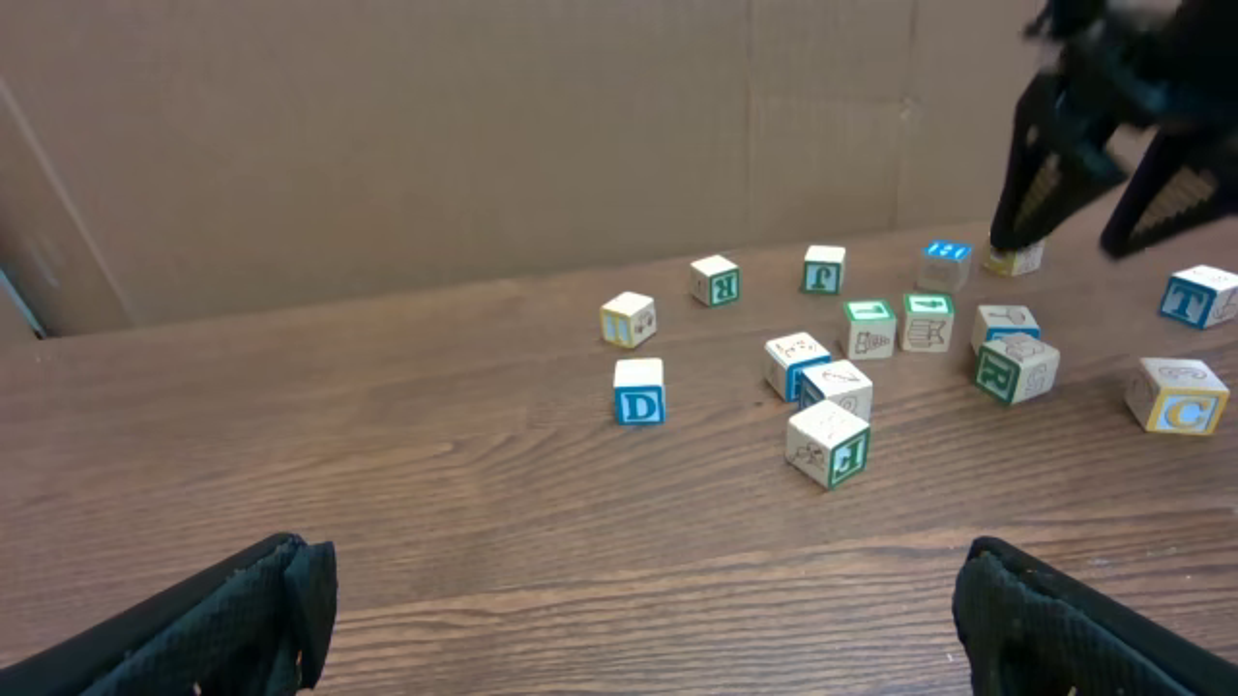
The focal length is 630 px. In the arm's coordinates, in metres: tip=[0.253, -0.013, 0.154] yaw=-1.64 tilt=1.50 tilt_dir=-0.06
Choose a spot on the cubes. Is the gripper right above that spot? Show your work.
Cubes: pixel (830, 445)
Spot straight below the gripper: below the picture
Error right in the picture: about 0.095 m
Error up in the picture: about 0.184 m
Picture right, in the arm's axes = (cos(yaw), sin(yaw)) = (cos(-1.64), sin(-1.64)) = (-0.069, -0.998)
Picture up, in the arm's axes = (-sin(yaw), cos(yaw)) = (0.998, -0.069)
Move = error right * picture right + error up * picture up = 0.095 * (-0.069, -0.998) + 0.184 * (0.998, -0.069) = (0.177, -0.108) m
New position = tip + move = (0.253, -0.013) + (0.177, -0.108) = (0.430, -0.121) m
Distance to move = sqrt(0.177^2 + (-0.108)^2) = 0.207 m
Lined up (within 0.02 m)? 0.207 >= 0.02, so no
